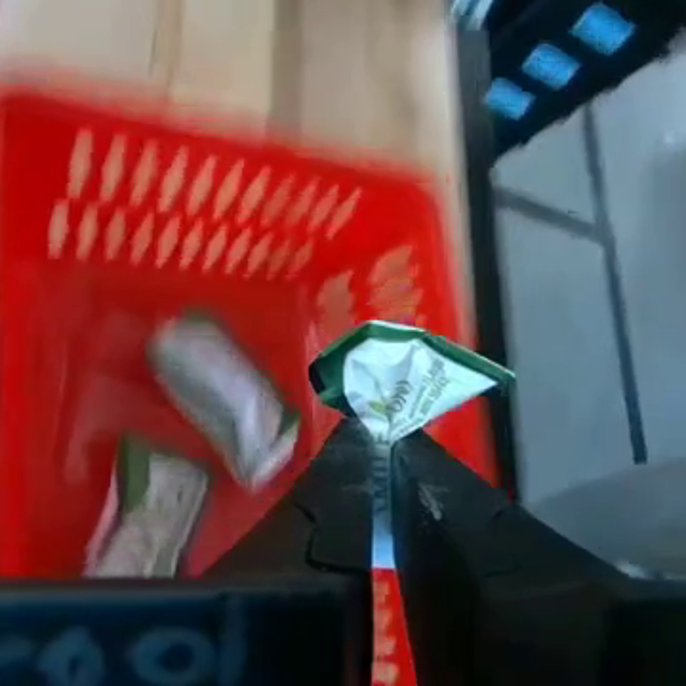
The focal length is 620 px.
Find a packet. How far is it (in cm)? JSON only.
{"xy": [223, 393], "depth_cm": 16.7}
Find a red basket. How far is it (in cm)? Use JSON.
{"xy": [153, 218], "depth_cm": 15.5}
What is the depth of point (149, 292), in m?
0.17
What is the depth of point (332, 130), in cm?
23.4
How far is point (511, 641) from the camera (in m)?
0.05
